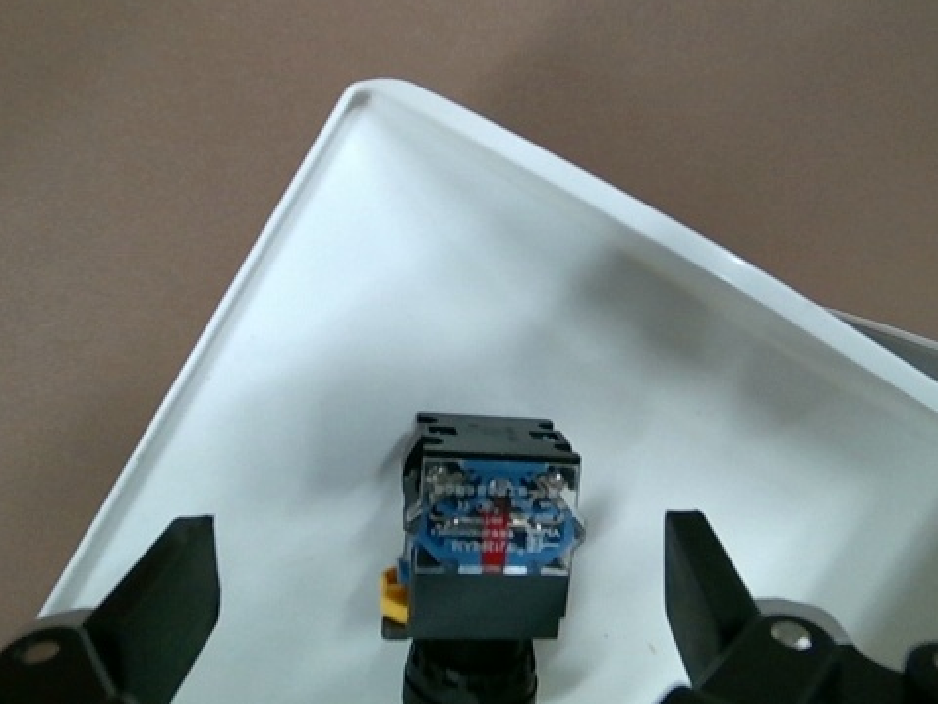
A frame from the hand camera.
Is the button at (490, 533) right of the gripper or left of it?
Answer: right
